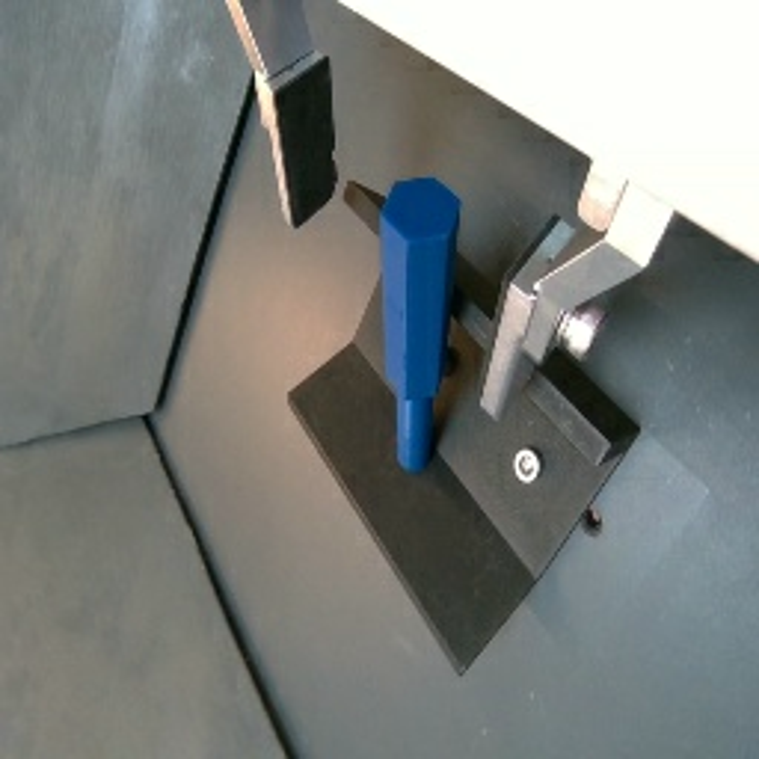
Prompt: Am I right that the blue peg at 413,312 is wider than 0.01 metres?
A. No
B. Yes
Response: B

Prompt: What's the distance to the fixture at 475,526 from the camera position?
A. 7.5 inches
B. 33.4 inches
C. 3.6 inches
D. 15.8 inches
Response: A

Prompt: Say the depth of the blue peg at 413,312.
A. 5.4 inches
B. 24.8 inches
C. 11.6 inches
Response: A

